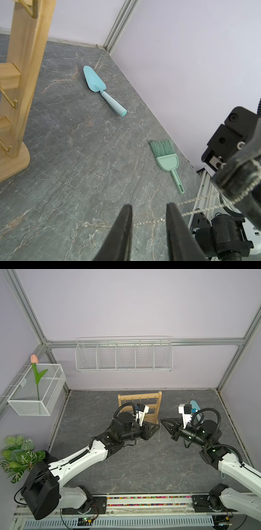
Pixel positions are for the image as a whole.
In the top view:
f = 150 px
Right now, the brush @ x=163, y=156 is 0.44 metres from the gripper tips.
